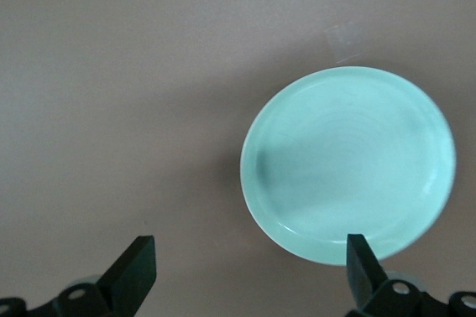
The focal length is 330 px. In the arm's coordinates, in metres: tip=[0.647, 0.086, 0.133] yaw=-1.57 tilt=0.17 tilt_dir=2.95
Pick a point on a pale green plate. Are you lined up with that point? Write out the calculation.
Pale green plate: at (349, 151)
Where the gripper would land: (264, 152)
Error right in the picture ≈ 0.076 m
Error up in the picture ≈ -0.001 m
Picture right, in the arm's axes = (cos(yaw), sin(yaw)) = (cos(-1.57), sin(-1.57)) = (0.001, -1.000)
Picture up, in the arm's axes = (-sin(yaw), cos(yaw)) = (1.000, 0.001)
Move = error right × picture right + error up × picture up = 0.076 × (0.001, -1.000) + (-0.001) × (1.000, 0.001) = (-0.001, -0.076) m
Target = tip + move = (0.647, 0.086) + (-0.001, -0.076) = (0.646, 0.010) m
Distance to move = √((-0.001)² + (-0.076)²) = 0.076 m
Lined up (within 0.02 m)? 0.076 ≥ 0.02, so no
